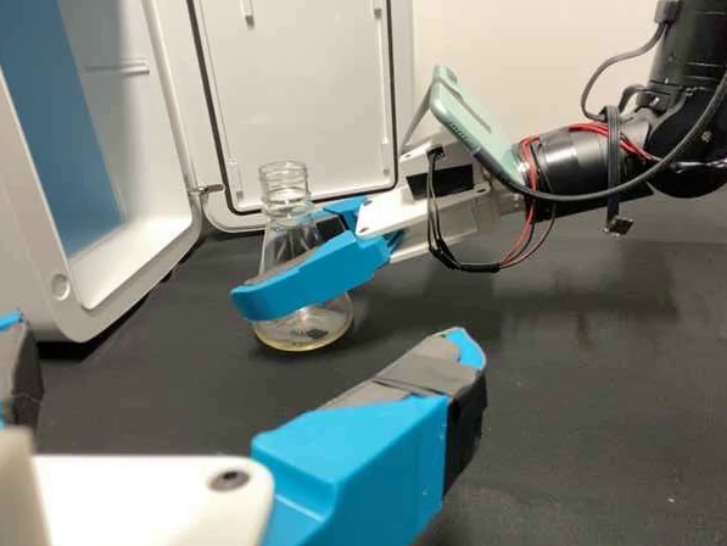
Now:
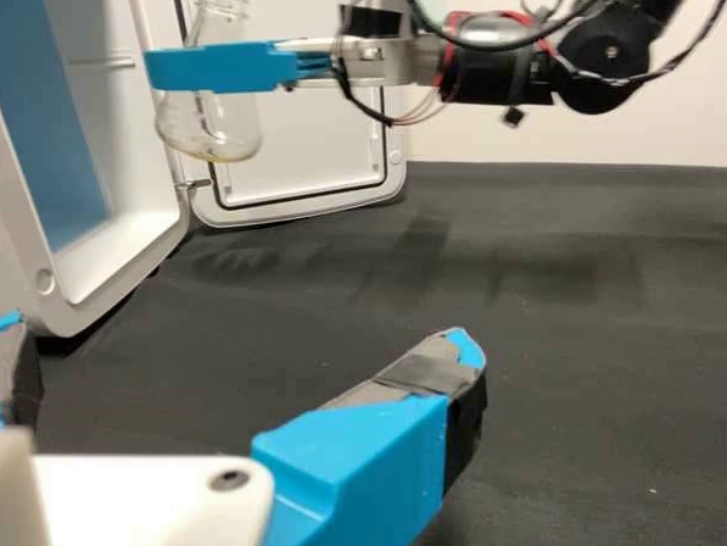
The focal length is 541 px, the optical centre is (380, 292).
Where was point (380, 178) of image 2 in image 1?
[390, 183]
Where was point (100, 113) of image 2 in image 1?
[114, 120]
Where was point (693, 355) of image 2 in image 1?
[710, 361]
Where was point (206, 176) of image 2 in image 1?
[218, 181]
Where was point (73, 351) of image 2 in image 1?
[87, 356]
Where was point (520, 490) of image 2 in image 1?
[535, 498]
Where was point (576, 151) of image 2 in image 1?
hidden
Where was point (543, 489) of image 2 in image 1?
[559, 497]
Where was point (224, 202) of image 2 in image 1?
[236, 207]
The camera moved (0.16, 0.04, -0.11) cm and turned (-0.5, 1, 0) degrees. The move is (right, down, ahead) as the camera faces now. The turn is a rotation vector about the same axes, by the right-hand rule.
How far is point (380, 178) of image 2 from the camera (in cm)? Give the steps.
In image 1: (390, 183)
Lens distortion: small
Without the rotation = (390, 183) rotated by (0.5, -1, 0) degrees = (381, 178)
Disparity in x = 381 - 380 = 1 px, too small to triangulate
Estimated depth ≈ 69.1 cm
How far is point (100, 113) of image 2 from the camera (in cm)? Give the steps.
In image 1: (114, 120)
Lens distortion: small
Without the rotation = (114, 120) rotated by (0.5, -1, 0) degrees = (101, 113)
Disparity in x = 101 - 100 = 1 px, too small to triangulate
Estimated depth ≈ 56.8 cm
